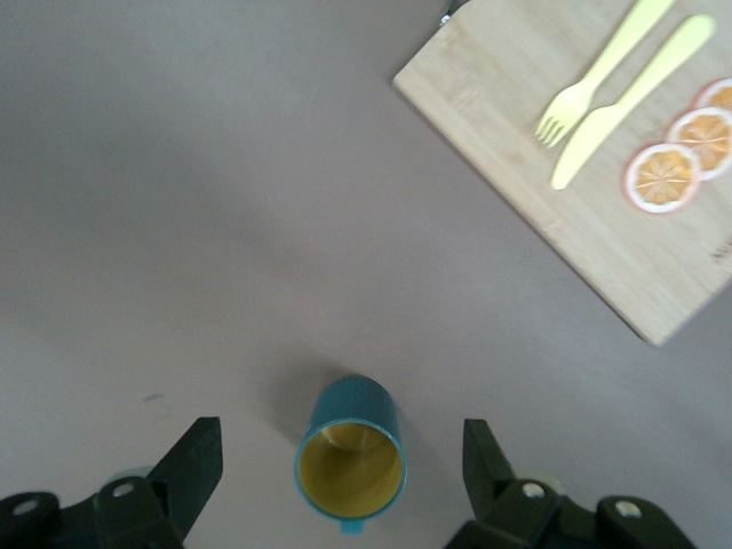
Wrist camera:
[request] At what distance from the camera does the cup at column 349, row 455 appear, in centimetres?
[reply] 40.9 cm
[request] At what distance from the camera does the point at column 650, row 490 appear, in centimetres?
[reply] 42.4 cm
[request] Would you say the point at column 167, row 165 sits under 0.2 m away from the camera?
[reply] no
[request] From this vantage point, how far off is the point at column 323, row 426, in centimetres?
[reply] 31.4 cm
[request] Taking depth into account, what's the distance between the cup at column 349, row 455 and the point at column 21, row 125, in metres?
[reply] 0.416 m
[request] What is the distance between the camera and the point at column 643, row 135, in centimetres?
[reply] 36.9 cm
